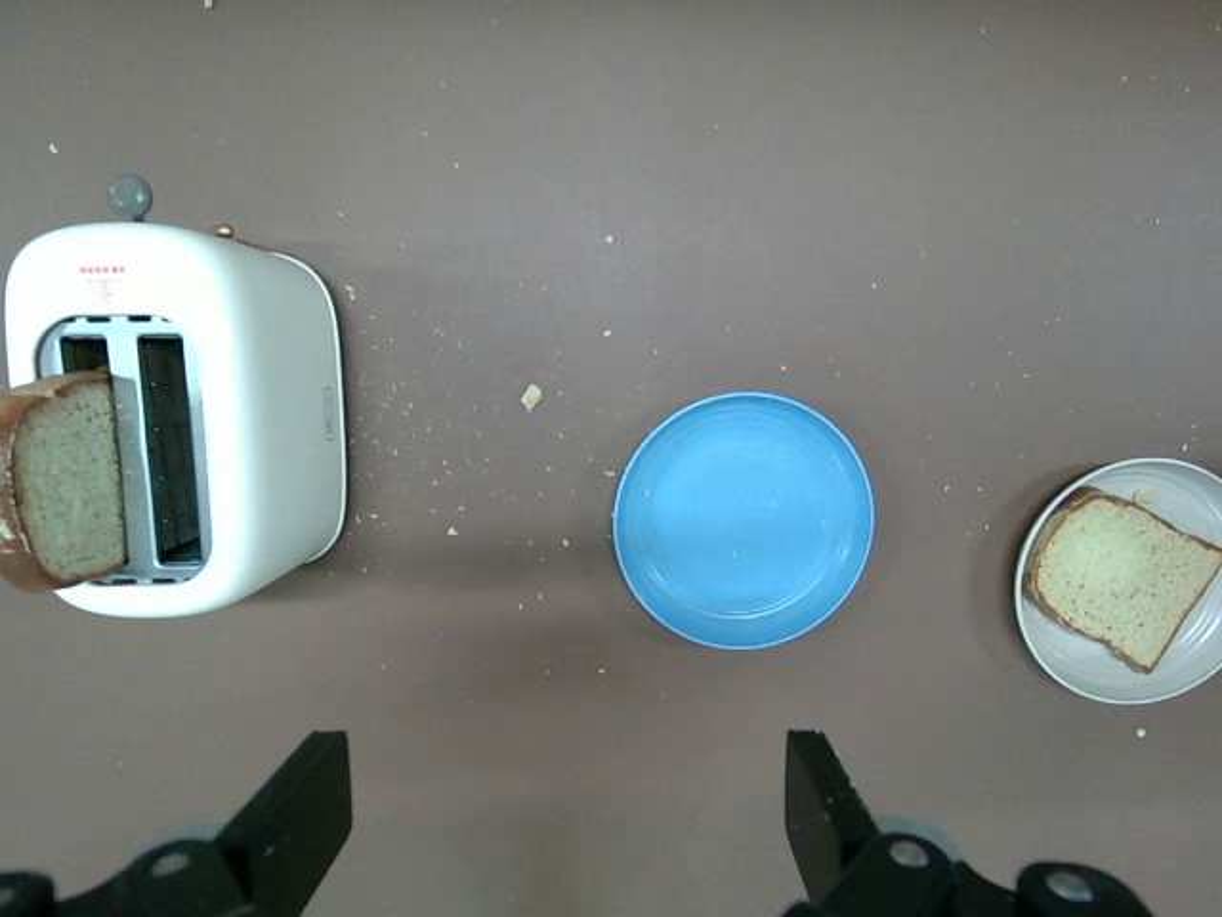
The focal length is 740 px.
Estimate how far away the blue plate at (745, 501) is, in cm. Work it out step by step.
Physical span ≈ 19.9 cm
Opposite edges: (613, 520), (873, 520)
Span in pixels = 873 - 613 = 260 px
Distance = focal length * physical span / span in pixels = 740 * 19.9 / 260 = 56.6 cm
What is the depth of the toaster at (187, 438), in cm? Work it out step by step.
Physical span ≈ 21.4 cm
Opposite edges: (152, 224), (216, 608)
Span in pixels = sqrt((216 - 152)^2 + (608 - 224)^2) = 389 px
Distance = focal length * physical span / span in pixels = 740 * 21.4 / 389 = 40.7 cm
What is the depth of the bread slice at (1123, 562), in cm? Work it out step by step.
Physical span ≈ 10.7 cm
Opposite edges: (1081, 631), (1153, 514)
Span in pixels = sqrt((1153 - 1081)^2 + (631 - 514)^2) = 137 px
Distance = focal length * physical span / span in pixels = 740 * 10.7 / 137 = 57.8 cm
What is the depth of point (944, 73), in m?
0.544
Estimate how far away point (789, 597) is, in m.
0.587
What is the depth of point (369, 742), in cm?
60.1
